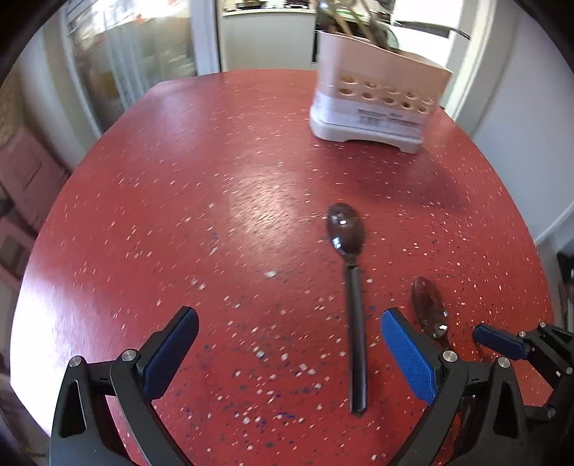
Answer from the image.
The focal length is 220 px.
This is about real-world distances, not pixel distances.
A straight line from the spot at pixel (209, 354) to the spot at pixel (224, 337) would be 0.6 in long.
Comparing how far the spot at pixel (262, 405) and the spot at pixel (282, 211) are from the camera, the farther is the spot at pixel (282, 211).
In this photo, of the spot at pixel (241, 151) and the spot at pixel (224, 337), the more distant one is the spot at pixel (241, 151).
The camera sees the spot at pixel (368, 389) at a depth of 4.6 in.
